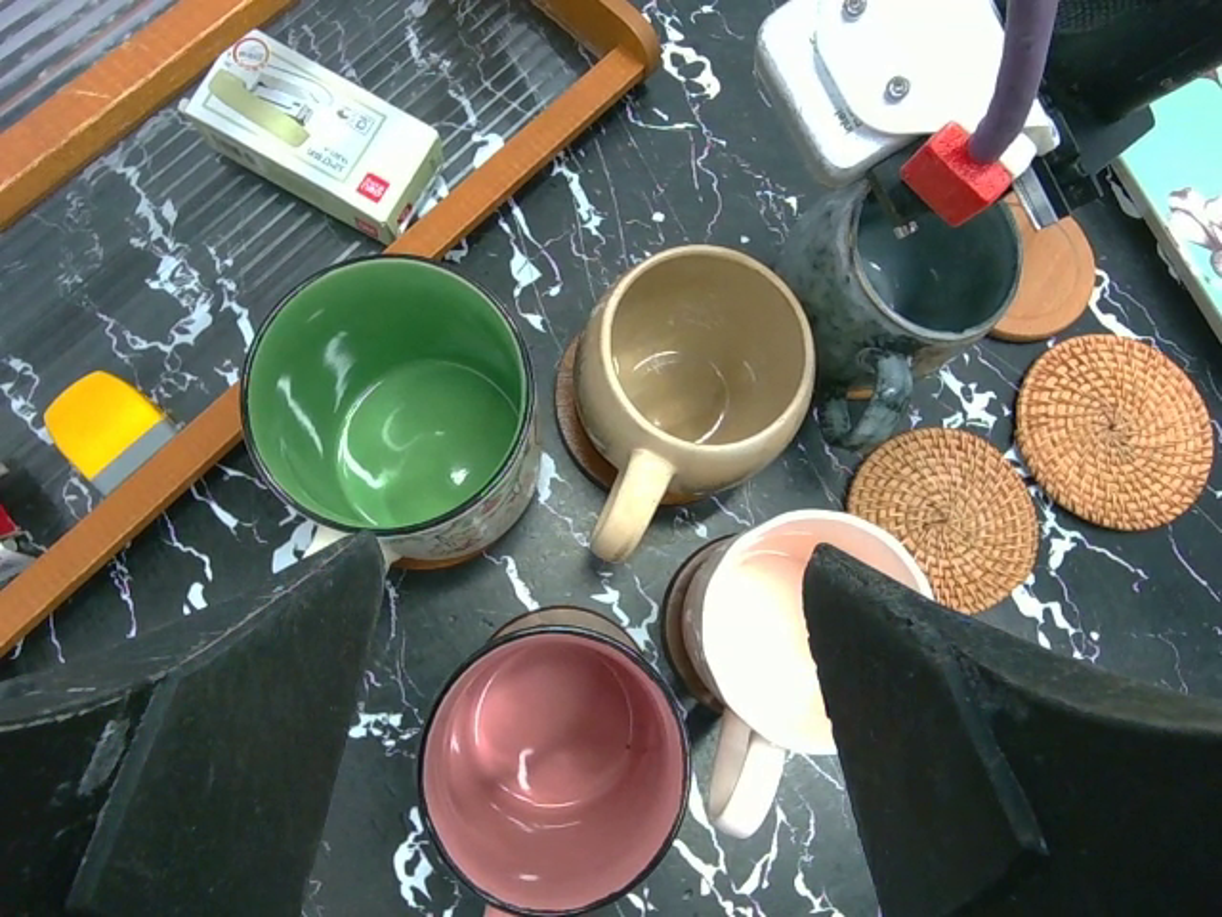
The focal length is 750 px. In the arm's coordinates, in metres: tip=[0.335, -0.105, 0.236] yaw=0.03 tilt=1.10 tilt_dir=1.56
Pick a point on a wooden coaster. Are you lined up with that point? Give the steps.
Wooden coaster: at (1114, 434)
Going straight down, the gripper lands at: (560, 606)
Error right in the picture ≈ 0.291 m
Error up in the picture ≈ 0.089 m
Picture right, in the arm's axes = (cos(yaw), sin(yaw)) = (cos(0.03), sin(0.03)) = (1.000, 0.030)
Picture up, in the arm's axes = (-sin(yaw), cos(yaw)) = (-0.030, 1.000)
Move = error right × picture right + error up × picture up = 0.291 × (1.000, 0.030) + 0.089 × (-0.030, 1.000) = (0.288, 0.098) m
Goal = tip + move = (0.335, -0.105) + (0.288, 0.098) = (0.623, -0.007) m
Distance to move = √(0.288² + 0.098²) = 0.304 m
Lined up (within 0.02 m)? 0.304 ≥ 0.02, so no
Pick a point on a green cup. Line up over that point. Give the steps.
Green cup: at (388, 381)
Going straight down, the gripper lands at: (560, 606)
Error right in the picture ≈ -0.083 m
Error up in the picture ≈ 0.105 m
Picture right, in the arm's axes = (cos(yaw), sin(yaw)) = (cos(0.03), sin(0.03)) = (1.000, 0.030)
Picture up, in the arm's axes = (-sin(yaw), cos(yaw)) = (-0.030, 1.000)
Move = error right × picture right + error up × picture up = -0.083 × (1.000, 0.030) + 0.105 × (-0.030, 1.000) = (-0.086, 0.103) m
Goal = tip + move = (0.335, -0.105) + (-0.086, 0.103) = (0.249, -0.002) m
Distance to move = √((-0.086)² + 0.103²) = 0.134 m
Lined up already (within 0.02 m)? 0.134 ≥ 0.02, so no
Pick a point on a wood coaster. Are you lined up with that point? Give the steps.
Wood coaster: at (673, 602)
Going straight down, the gripper lands at: (560, 606)
Error right in the picture ≈ 0.055 m
Error up in the picture ≈ 0.002 m
Picture right, in the arm's axes = (cos(yaw), sin(yaw)) = (cos(0.03), sin(0.03)) = (1.000, 0.030)
Picture up, in the arm's axes = (-sin(yaw), cos(yaw)) = (-0.030, 1.000)
Move = error right × picture right + error up × picture up = 0.055 × (1.000, 0.030) + 0.002 × (-0.030, 1.000) = (0.055, 0.004) m
Goal = tip + move = (0.335, -0.105) + (0.055, 0.004) = (0.390, -0.101) m
Distance to move = √(0.055² + 0.004²) = 0.055 m
Lined up (within 0.02 m)? 0.055 ≥ 0.02, so no
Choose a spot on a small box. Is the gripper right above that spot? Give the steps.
Small box: at (273, 109)
Going straight down, the gripper lands at: (560, 606)
Error right in the picture ≈ -0.143 m
Error up in the picture ≈ 0.234 m
Picture right, in the arm's axes = (cos(yaw), sin(yaw)) = (cos(0.03), sin(0.03)) = (1.000, 0.030)
Picture up, in the arm's axes = (-sin(yaw), cos(yaw)) = (-0.030, 1.000)
Move = error right × picture right + error up × picture up = -0.143 × (1.000, 0.030) + 0.234 × (-0.030, 1.000) = (-0.150, 0.230) m
Goal = tip + move = (0.335, -0.105) + (-0.150, 0.230) = (0.185, 0.125) m
Distance to move = √((-0.150)² + 0.230²) = 0.275 m
Lined up (within 0.02 m)? 0.275 ≥ 0.02, so no
